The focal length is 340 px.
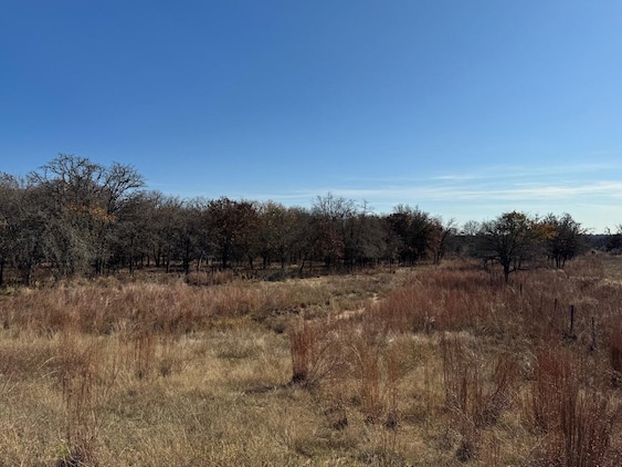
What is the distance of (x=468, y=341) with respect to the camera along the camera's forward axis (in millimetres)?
9084

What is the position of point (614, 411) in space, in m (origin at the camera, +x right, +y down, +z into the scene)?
(3.47, 2.03, 3.85)

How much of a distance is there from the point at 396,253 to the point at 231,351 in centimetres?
4022

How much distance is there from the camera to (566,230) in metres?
39.5

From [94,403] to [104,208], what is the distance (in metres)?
26.7

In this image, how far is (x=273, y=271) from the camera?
32.8 metres

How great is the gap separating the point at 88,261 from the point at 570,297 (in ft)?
90.5

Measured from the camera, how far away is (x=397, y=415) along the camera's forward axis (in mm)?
4434

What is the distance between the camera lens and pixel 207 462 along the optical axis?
2.98m

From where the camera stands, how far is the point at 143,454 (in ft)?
10.3

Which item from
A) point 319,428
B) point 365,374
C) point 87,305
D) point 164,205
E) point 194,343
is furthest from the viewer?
point 164,205

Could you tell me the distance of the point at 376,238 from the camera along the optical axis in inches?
1595

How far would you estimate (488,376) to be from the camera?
6211mm

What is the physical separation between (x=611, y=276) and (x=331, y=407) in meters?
33.6

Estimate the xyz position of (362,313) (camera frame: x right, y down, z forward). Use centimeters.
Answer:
(196, 305, 1286)

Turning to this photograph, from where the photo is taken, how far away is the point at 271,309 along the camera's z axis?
14456 millimetres

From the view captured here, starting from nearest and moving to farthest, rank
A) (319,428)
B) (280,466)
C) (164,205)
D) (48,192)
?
1. (280,466)
2. (319,428)
3. (48,192)
4. (164,205)

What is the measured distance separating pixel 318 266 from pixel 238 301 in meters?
29.9

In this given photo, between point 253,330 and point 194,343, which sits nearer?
point 194,343

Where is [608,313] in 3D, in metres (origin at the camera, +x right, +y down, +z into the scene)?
(9.77, 2.66, 11.21)

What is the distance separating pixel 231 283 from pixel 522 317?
15093mm

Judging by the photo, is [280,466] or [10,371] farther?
[10,371]

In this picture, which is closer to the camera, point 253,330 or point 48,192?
point 253,330
